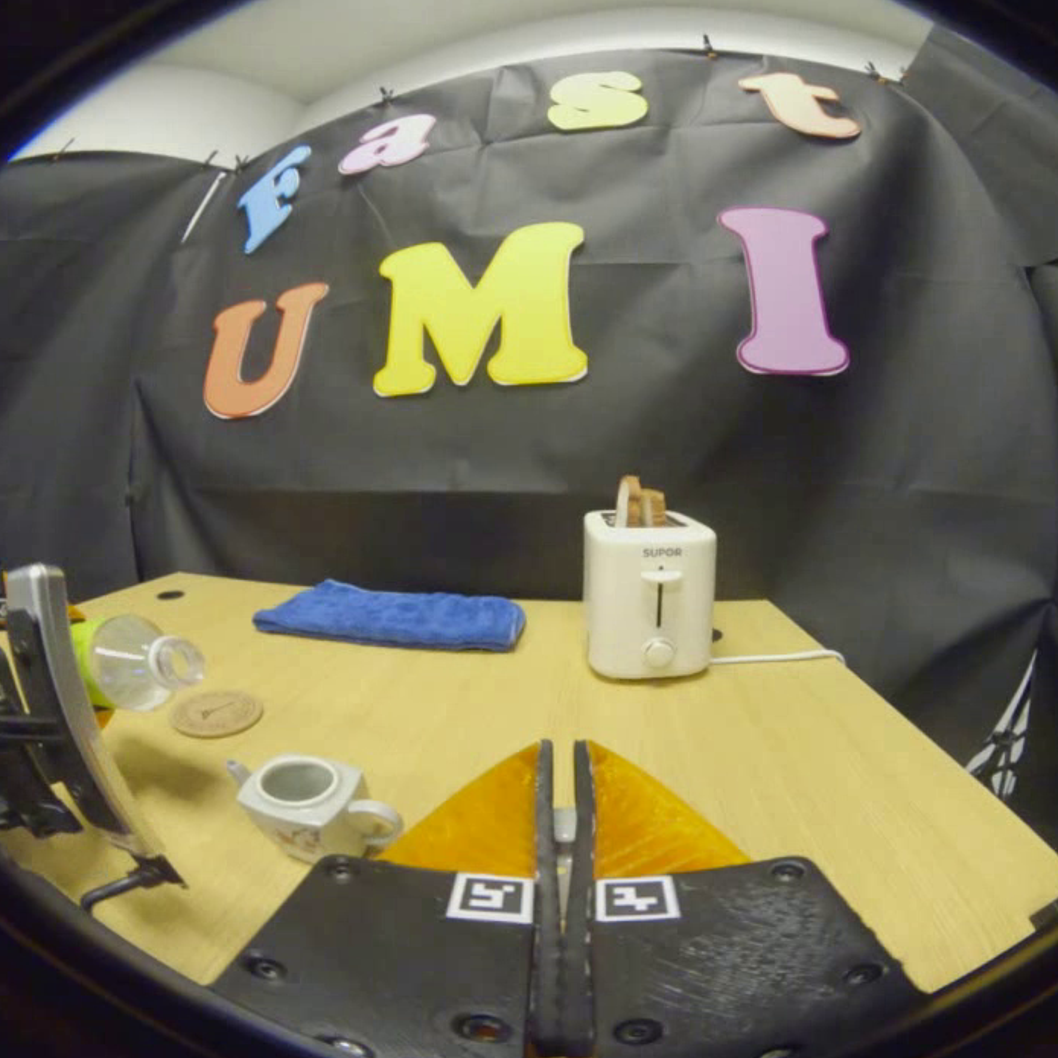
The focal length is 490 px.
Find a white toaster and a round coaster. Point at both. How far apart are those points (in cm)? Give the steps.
White toaster: at (646, 564), depth ≈ 44.6 cm
Round coaster: at (212, 713), depth ≈ 31.8 cm
Gap across the image ≈ 41.8 cm
Depth gap = 44.6 − 31.8 = 12.8 cm
Distance = √(gap across the image² + depth gap²) = √(41.8² + 12.8²) = 43.7 cm
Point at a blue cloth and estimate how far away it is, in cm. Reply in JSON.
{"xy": [442, 621], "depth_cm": 58.0}
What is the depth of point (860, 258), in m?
0.513
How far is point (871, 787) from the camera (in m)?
0.241
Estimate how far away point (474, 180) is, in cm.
65.3
